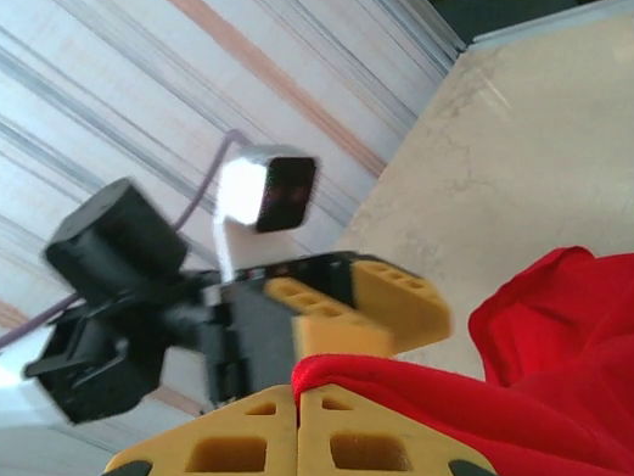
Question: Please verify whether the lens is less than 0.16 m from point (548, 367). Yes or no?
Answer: No.

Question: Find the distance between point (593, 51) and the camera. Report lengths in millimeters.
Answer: Approx. 569 mm.

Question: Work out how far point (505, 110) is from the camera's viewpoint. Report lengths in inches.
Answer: Approx. 25.0 in.

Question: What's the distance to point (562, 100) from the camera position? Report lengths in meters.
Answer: Approx. 0.561 m.

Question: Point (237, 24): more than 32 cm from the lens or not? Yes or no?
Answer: Yes.

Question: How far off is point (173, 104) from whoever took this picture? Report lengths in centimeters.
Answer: Approx. 70.8 cm.

